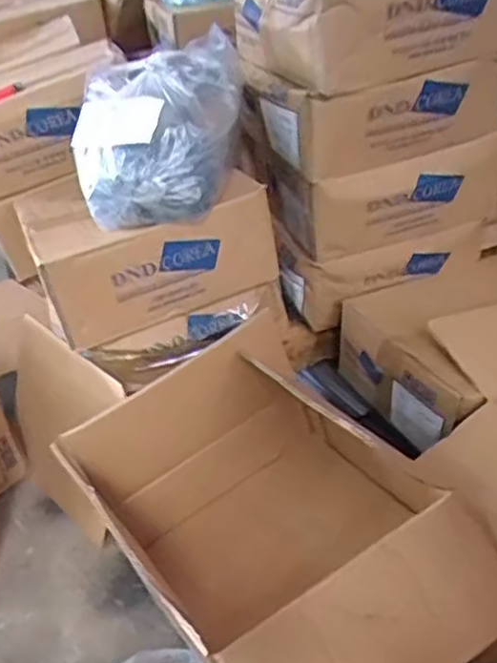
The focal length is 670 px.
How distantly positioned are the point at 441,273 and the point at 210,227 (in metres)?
0.396

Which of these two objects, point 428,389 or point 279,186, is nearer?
point 428,389

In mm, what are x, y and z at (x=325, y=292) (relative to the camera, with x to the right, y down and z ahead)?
(126, -63, 1102)

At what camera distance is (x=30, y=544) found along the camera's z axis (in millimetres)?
980

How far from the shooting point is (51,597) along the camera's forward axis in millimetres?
911

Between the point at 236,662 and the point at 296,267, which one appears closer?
the point at 236,662

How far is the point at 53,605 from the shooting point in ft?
2.960

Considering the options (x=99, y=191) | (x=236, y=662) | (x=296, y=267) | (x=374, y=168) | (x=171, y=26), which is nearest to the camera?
(x=236, y=662)

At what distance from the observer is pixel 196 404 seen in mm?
973

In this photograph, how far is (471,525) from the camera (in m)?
0.715

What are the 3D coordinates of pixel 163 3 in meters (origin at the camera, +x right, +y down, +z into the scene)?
(-0.204, -0.783, 1.636)

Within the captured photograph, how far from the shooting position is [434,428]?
89.7 cm

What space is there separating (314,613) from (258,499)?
1.046 feet

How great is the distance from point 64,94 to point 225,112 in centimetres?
29.2

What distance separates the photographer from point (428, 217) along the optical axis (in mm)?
1024

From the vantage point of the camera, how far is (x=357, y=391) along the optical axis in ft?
3.596

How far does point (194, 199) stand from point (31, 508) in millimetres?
544

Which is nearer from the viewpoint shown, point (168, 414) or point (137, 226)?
point (137, 226)

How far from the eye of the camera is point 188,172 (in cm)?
86.3

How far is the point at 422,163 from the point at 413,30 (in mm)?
181

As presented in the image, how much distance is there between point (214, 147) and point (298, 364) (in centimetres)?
43.1

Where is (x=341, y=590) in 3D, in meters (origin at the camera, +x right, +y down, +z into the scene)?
(0.094, 0.259, 0.665)

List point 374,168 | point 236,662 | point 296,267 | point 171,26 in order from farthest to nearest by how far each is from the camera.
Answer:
point 171,26, point 296,267, point 374,168, point 236,662
